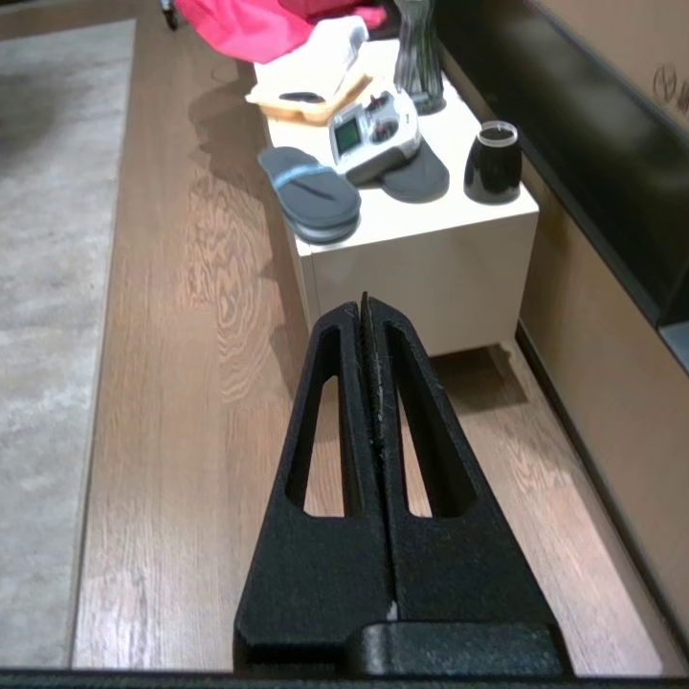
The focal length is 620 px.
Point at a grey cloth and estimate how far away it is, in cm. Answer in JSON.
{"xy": [320, 197], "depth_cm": 96.4}
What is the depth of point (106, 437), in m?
1.23
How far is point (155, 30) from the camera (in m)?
2.67
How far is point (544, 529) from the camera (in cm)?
101.0
